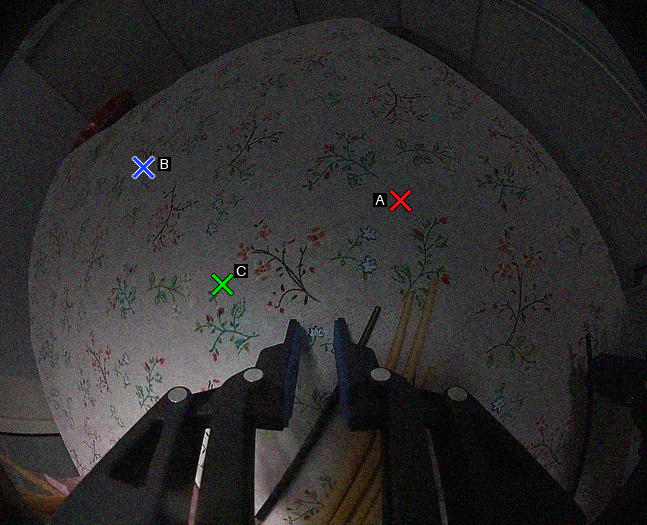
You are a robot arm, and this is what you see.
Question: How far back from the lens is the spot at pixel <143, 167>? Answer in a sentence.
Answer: That's 7.5 inches.

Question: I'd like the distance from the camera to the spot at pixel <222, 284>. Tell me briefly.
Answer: Estimated at 5.5 inches.

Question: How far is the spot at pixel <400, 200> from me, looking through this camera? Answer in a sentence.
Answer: The camera is 5.3 inches from the spot at pixel <400, 200>.

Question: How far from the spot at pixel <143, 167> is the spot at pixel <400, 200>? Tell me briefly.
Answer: Just about 9.5 inches.

